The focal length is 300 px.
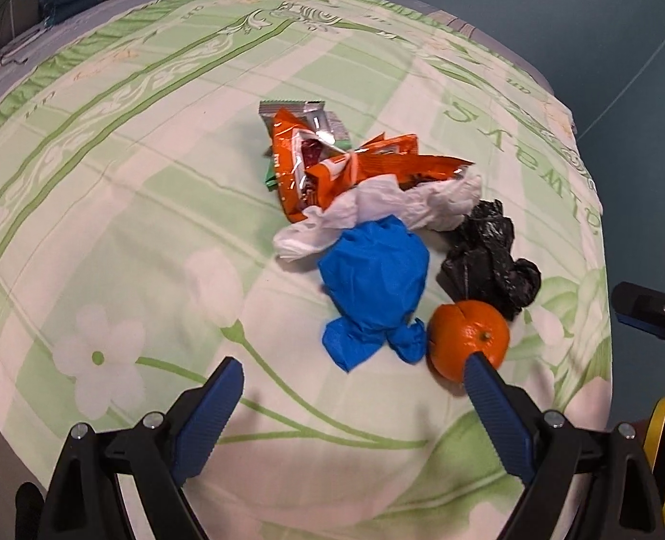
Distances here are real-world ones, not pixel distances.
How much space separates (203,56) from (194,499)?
1.549ft

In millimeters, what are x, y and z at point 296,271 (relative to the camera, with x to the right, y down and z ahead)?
(-23, 1, 187)

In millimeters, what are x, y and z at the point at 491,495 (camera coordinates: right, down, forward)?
(108, 157, 138)

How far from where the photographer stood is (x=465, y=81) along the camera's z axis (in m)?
0.403

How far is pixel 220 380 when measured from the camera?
3.80 inches

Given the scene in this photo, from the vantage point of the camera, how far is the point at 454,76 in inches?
15.79

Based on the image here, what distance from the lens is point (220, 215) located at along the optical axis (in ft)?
0.639

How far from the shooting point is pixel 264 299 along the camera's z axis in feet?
0.571

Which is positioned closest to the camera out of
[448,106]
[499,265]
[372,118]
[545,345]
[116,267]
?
[116,267]

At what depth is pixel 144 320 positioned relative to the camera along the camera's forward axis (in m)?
0.150

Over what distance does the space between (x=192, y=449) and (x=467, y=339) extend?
0.485ft

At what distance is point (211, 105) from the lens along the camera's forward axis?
25.4cm

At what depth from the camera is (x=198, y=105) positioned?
25.0cm

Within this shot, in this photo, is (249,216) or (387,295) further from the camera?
(249,216)

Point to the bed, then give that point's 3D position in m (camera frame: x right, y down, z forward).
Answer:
[113, 220], at (-0.162, -0.037, 0.172)

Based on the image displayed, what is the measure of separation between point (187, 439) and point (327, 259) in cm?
11.8

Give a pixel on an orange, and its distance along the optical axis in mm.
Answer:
[469,340], 154 mm

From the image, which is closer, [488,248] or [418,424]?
[418,424]

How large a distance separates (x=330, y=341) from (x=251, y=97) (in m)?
0.264
